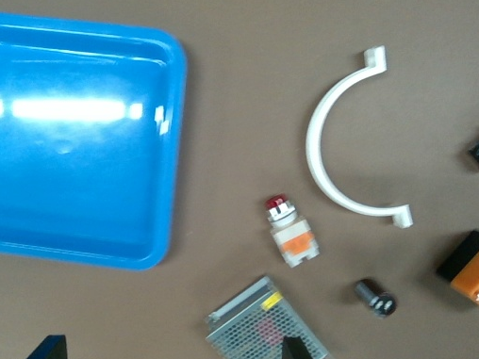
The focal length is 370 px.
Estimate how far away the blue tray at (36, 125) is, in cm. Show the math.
Physical span ≈ 26.1 cm
Opposite edges: (18, 252), (41, 18)
Span in the image = √((41 - 18)² + (252 - 18)²) = 235 px
Depth = focal length × physical span / span in the image = 370 × 26.1 / 235 = 41.1 cm
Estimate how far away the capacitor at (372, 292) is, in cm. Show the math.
Physical span ≈ 5.0 cm
Opposite edges: (361, 280), (390, 313)
Span in the image = √((390 - 361)² + (313 - 280)²) = 44 px
Depth = focal length × physical span / span in the image = 370 × 5.0 / 44 = 42.0 cm
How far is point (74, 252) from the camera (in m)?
0.435
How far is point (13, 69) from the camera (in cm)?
41.6
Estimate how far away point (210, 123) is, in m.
0.419
